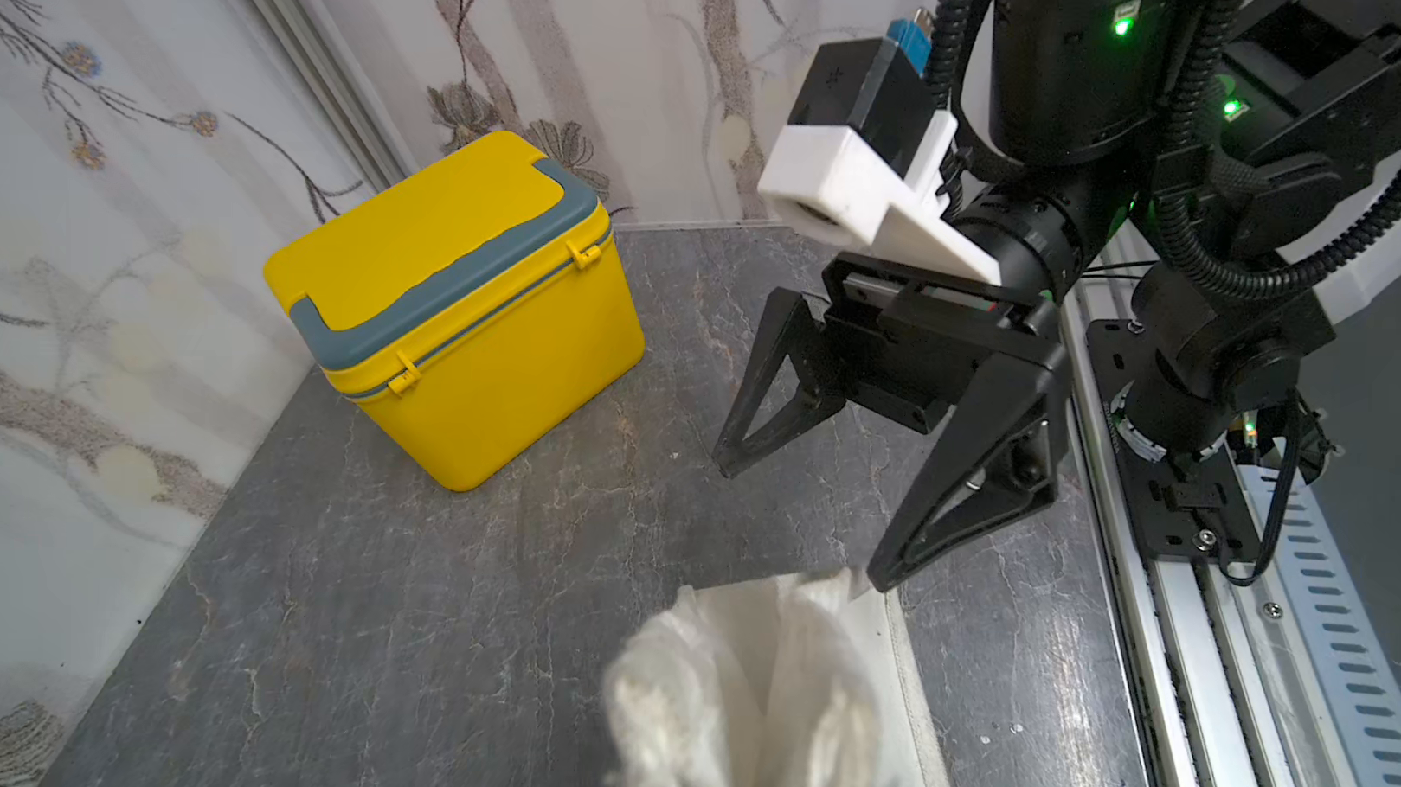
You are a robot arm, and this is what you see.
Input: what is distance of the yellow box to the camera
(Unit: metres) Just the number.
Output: 0.357
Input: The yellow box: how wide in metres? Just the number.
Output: 0.190
